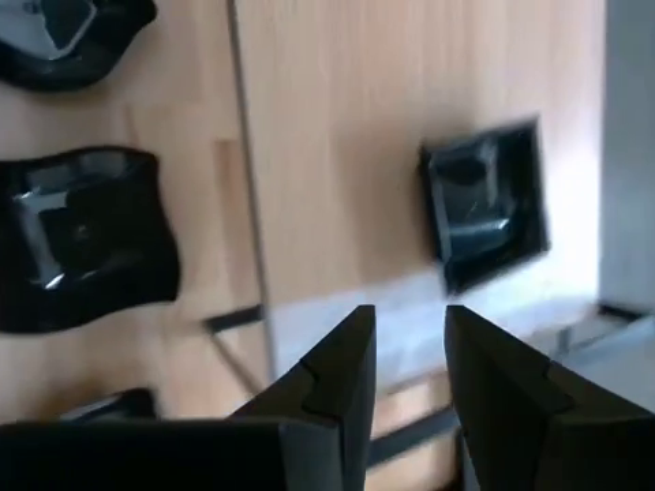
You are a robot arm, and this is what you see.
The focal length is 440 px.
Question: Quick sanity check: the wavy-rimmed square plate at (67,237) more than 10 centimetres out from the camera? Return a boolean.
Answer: True

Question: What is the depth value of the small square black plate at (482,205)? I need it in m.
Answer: Around 0.177 metres

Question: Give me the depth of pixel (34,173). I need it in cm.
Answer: Around 22.5 centimetres

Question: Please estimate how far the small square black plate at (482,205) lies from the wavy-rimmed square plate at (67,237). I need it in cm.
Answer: Around 20.1 centimetres

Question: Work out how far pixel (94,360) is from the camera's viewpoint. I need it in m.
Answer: Around 0.274 metres

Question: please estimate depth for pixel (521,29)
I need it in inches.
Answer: Around 7.6 inches

